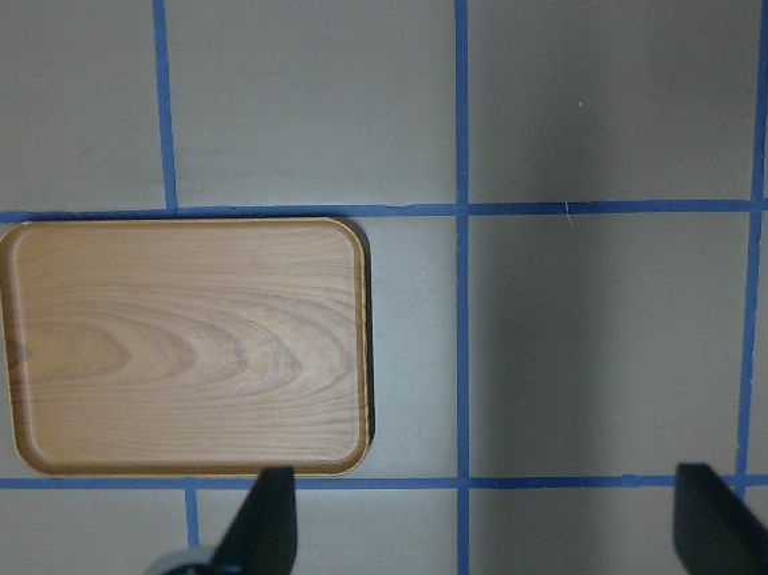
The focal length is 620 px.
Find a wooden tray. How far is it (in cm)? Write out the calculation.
Position in the image: (177, 347)
Endpoints: (183, 221), (187, 473)
Size in the image = sqrt((187 - 183)^2 + (473 - 221)^2) = 252 px
True size ≈ 22.3 cm
Depth = focal length * true size / size in the image = 620 * 22.3 / 252 = 54.9 cm
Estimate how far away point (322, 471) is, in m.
0.545
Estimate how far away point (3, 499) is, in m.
0.556
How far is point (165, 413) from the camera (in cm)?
54.1
